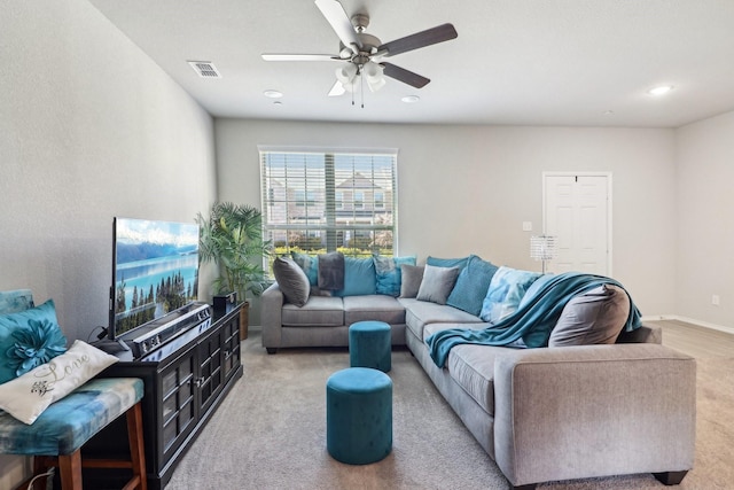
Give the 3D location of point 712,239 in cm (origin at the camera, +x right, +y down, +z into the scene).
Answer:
(450, -7, 460)

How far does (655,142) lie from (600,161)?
86 centimetres

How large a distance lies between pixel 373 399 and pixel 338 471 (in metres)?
0.39

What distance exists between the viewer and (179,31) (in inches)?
98.2

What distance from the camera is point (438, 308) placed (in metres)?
3.46

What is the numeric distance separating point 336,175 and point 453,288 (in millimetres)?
2169

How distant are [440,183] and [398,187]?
60 cm

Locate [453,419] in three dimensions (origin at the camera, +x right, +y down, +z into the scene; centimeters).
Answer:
(57, 114, 231)

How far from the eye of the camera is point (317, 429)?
221 centimetres

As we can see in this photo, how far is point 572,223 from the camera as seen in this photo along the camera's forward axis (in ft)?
16.4

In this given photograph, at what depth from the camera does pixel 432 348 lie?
2555 mm

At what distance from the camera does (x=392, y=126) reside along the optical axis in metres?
4.73

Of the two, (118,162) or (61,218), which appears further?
(118,162)

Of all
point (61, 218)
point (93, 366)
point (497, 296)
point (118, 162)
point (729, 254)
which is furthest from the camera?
point (729, 254)

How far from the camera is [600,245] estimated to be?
503 centimetres

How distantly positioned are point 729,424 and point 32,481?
373cm

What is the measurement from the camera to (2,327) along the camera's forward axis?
4.41 ft

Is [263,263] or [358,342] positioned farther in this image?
[263,263]

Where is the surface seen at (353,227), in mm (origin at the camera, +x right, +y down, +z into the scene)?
(-178, -232, 4762)

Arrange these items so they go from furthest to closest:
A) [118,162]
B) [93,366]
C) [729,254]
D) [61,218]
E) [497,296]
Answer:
[729,254]
[497,296]
[118,162]
[61,218]
[93,366]

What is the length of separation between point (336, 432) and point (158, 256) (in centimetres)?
151

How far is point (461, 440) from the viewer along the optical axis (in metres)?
2.08
